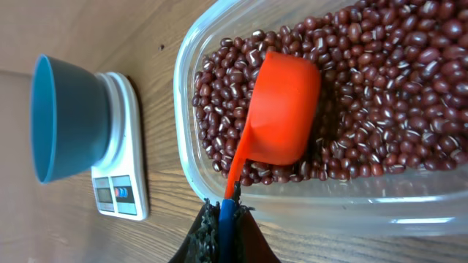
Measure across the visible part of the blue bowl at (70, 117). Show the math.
True size ~ 13.8 cm
Opposite edges: (70, 64), (70, 175)
Size in the image = 175 - 64 = 111 px
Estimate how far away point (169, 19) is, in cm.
29.8
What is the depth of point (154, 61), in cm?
31.9
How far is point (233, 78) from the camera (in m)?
0.14
